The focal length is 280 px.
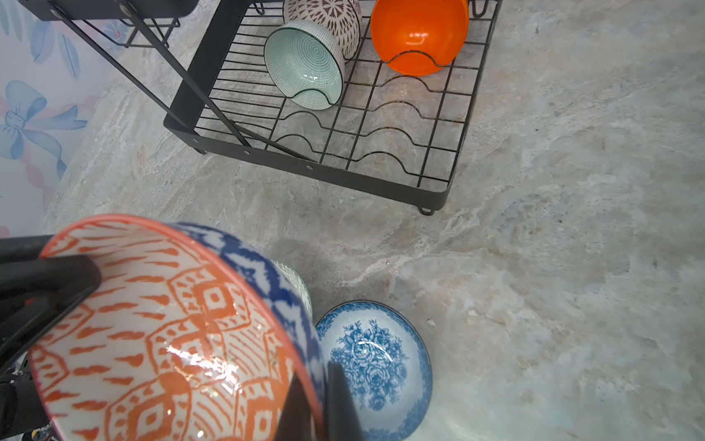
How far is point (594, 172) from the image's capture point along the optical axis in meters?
0.329

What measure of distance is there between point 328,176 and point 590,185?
27.7 centimetres

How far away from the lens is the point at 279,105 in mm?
433

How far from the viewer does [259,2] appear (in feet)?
1.559

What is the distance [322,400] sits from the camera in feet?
0.237

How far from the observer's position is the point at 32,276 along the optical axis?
0.073 meters

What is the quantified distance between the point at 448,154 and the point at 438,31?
137mm

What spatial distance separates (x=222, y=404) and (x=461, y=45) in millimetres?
393

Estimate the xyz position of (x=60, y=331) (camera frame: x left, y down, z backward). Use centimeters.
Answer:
(11.3, 4.0, -9.3)

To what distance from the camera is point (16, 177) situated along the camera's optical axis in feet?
1.575

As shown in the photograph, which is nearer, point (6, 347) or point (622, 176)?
point (6, 347)

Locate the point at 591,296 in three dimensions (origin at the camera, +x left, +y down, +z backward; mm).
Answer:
(-225, 69, -300)

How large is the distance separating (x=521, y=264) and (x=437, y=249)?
82 mm

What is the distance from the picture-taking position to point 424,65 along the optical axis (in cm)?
37.7

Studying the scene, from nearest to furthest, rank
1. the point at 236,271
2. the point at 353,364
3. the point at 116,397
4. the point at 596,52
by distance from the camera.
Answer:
the point at 236,271 → the point at 116,397 → the point at 353,364 → the point at 596,52

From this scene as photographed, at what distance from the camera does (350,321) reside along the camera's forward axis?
1.009ft

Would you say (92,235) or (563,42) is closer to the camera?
(92,235)

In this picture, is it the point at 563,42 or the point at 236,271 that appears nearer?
the point at 236,271

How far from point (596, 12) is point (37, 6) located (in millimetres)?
588

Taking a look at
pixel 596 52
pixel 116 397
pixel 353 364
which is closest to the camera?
pixel 116 397

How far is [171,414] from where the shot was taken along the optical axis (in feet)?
0.383

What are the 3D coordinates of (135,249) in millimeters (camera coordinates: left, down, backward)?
(81, 10, -94)

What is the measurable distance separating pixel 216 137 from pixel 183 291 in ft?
1.300
